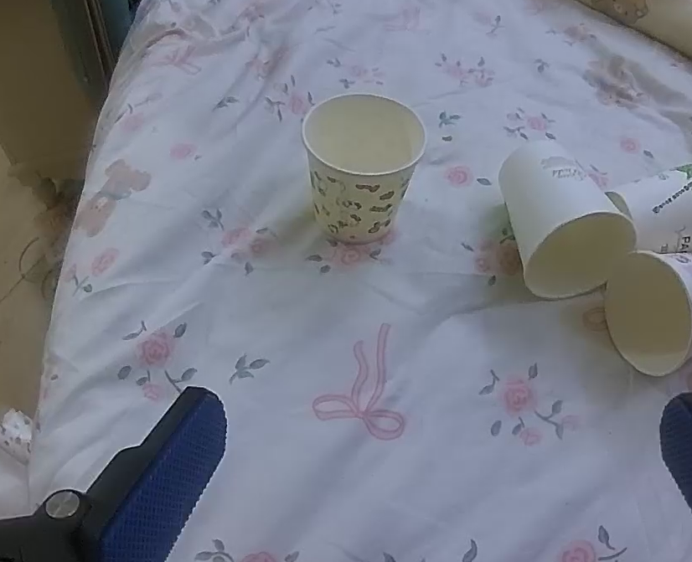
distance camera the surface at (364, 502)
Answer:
Around 9 in.
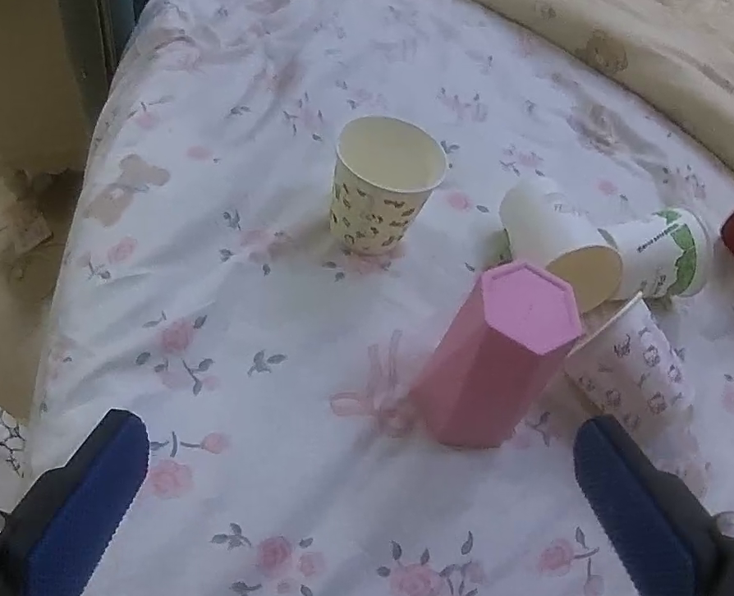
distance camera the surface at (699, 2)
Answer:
Around 26 in.
